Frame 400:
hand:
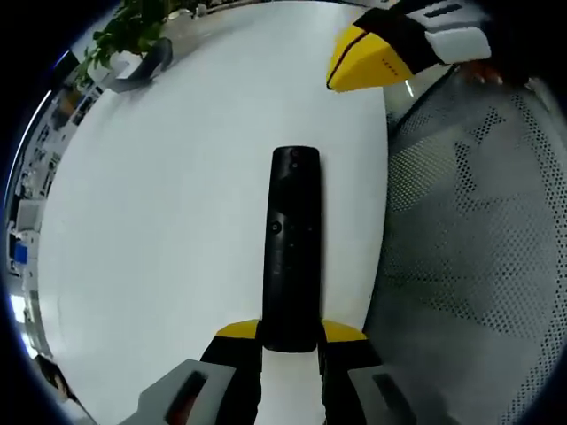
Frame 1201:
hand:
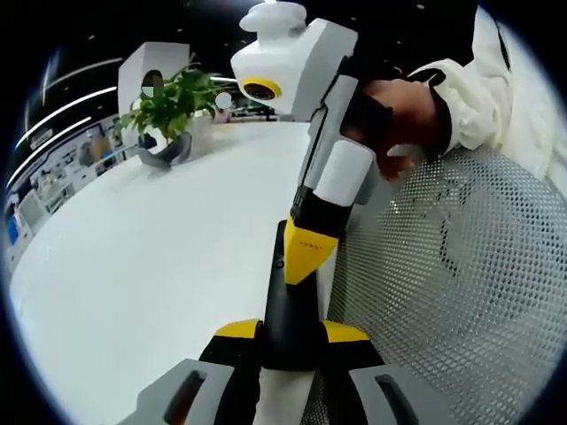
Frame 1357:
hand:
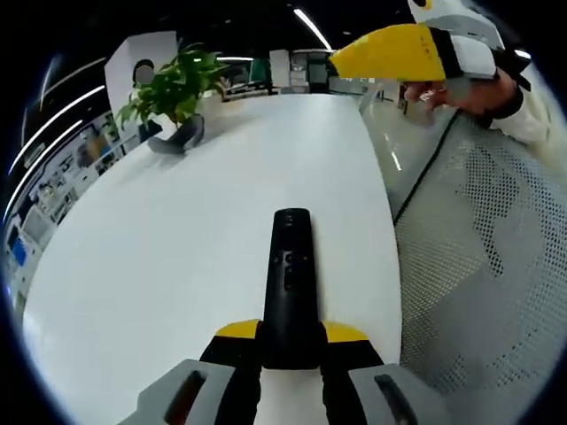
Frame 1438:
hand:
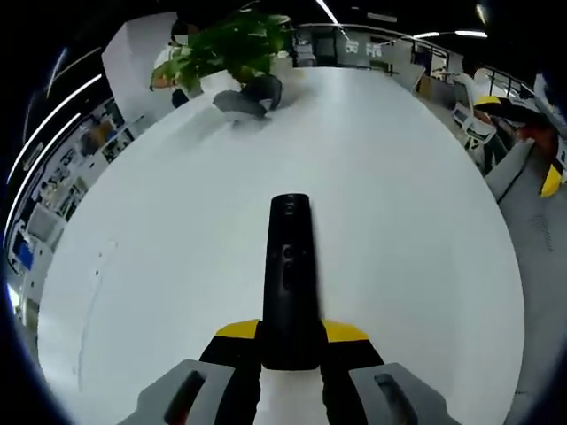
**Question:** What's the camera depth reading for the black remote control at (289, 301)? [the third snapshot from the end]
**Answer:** roughly 11.0 centimetres

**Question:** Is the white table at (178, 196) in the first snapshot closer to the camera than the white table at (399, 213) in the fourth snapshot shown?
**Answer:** yep

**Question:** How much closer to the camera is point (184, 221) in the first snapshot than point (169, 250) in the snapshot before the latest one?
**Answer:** 4.1 centimetres

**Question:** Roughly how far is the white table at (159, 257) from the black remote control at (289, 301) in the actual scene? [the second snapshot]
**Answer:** roughly 16.8 centimetres

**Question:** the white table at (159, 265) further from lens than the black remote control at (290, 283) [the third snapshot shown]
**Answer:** yep

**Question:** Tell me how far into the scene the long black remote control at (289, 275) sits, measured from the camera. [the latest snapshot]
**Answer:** roughly 12.5 centimetres

